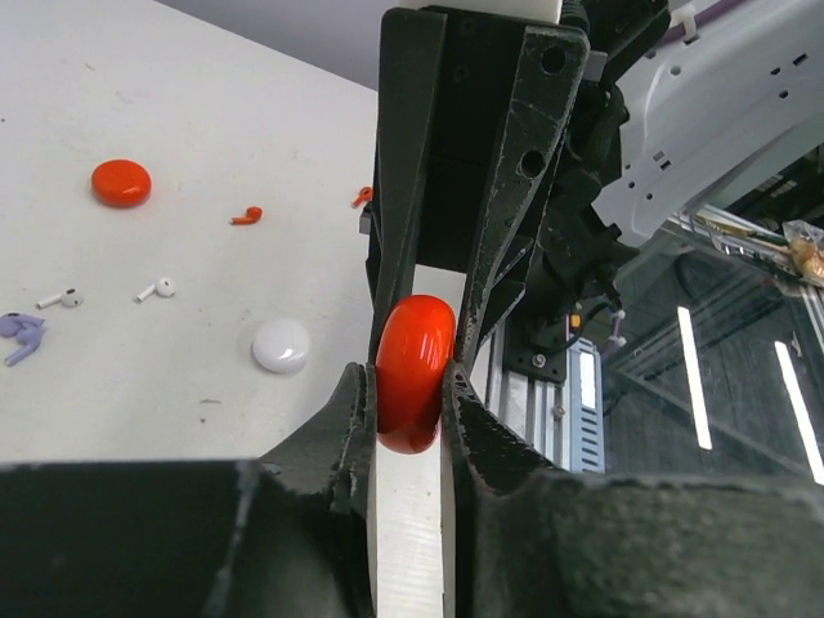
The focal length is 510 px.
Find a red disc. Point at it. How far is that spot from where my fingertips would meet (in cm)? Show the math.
Where the fingertips would meet: at (413, 375), depth: about 14.9 cm
Red disc: at (416, 346), depth: about 13.8 cm
Forward = object depth - fingertip depth = 13.8 - 14.9 = -1.1 cm
Right of the fingertips: about 0.1 cm
Down from the fingertips: about -0.9 cm
Straight-line distance = sqrt(forward^2 + right^2 + down^2) = sqrt((-1.1)^2 + 0.1^2 + (-0.9)^2) = 1.4 cm
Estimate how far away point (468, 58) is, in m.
0.18
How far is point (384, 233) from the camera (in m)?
0.17
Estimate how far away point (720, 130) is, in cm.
37.0
